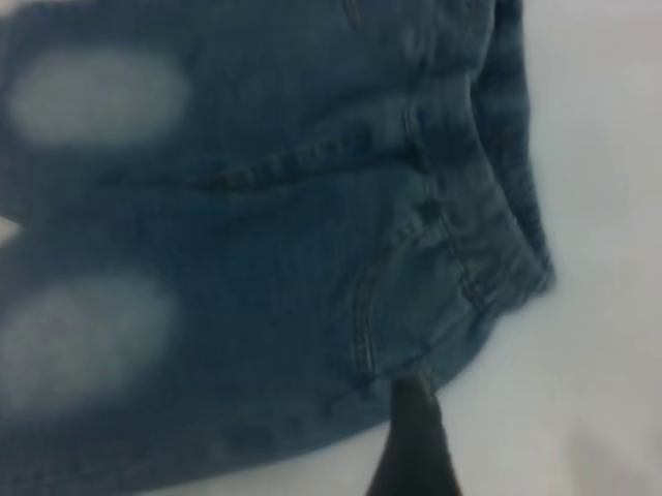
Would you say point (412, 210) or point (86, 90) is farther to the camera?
point (86, 90)

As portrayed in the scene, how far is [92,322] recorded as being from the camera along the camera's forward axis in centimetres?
45.4

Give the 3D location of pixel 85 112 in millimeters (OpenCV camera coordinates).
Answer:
(-200, -119, 529)

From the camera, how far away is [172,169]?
470 mm

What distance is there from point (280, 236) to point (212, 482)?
16.6cm

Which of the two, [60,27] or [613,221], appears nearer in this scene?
[613,221]

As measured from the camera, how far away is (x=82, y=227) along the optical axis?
48.3 centimetres

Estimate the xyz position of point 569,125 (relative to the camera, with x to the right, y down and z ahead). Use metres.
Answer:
(0.153, -0.081, 0.397)

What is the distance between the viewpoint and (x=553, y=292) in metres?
0.375

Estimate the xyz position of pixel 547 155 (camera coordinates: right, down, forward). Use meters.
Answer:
(0.139, -0.062, 0.397)

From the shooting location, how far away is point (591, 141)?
0.390 metres

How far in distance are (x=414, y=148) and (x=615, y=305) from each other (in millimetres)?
151

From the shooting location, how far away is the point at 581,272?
0.372 m

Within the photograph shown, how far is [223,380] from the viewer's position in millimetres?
406

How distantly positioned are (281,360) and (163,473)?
0.109m

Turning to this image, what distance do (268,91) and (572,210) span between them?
0.752ft

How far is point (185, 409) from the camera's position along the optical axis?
0.408m

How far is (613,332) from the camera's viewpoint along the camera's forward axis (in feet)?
1.174

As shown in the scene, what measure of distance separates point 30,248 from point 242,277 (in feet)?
0.619

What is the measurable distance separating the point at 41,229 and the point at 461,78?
1.100 ft
